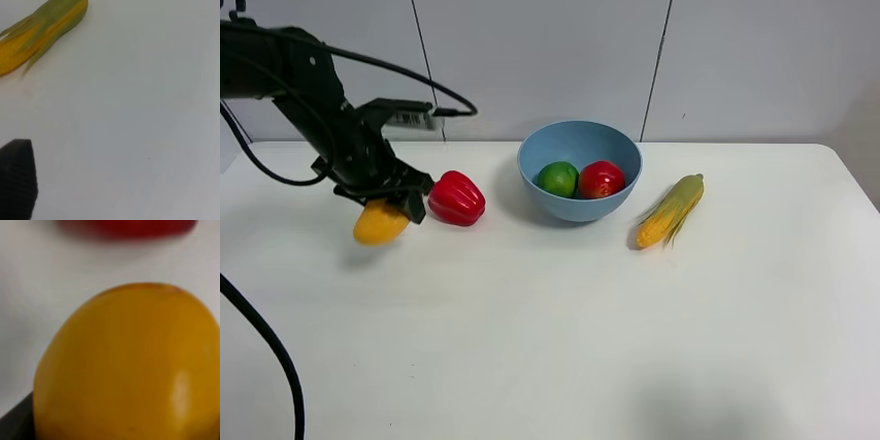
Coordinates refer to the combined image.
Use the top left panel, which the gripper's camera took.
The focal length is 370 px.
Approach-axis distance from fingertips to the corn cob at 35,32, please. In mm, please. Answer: About 370mm along the axis.
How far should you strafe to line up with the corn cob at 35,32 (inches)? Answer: Maybe 6.7in left.
